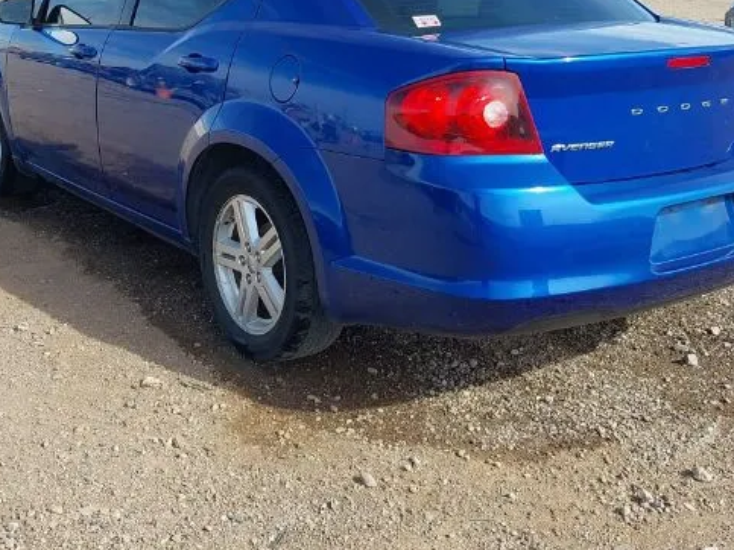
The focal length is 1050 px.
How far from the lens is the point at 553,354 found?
160 inches

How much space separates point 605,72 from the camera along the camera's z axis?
10.4 feet

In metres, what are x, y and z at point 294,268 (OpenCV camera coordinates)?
(-0.25, -0.02, 3.57)

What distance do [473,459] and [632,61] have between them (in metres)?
1.33

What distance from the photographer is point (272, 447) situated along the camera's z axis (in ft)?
11.1

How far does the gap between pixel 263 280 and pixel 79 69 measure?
1625 mm

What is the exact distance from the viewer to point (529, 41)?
335 centimetres

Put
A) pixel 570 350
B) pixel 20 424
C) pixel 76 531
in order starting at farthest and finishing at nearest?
pixel 570 350 > pixel 20 424 > pixel 76 531

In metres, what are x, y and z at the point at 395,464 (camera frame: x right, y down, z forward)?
(0.09, 0.58, 3.30)

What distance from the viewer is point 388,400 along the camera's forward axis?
3697mm

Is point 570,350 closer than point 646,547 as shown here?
No

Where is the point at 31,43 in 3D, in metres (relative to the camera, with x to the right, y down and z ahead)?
(-1.70, -1.17, 5.17)

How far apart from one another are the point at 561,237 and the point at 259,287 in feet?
3.93

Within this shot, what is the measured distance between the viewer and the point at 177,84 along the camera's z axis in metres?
4.03

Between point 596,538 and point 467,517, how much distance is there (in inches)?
14.1

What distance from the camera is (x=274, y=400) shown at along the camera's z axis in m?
3.67

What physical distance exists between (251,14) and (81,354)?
1436 mm

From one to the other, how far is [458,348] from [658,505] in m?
1.15

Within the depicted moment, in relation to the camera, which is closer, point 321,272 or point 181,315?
point 321,272

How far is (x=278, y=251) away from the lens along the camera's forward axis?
145 inches

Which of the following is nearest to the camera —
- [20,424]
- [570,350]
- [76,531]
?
[76,531]

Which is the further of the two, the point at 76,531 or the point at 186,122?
the point at 186,122

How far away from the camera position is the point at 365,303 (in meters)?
3.39
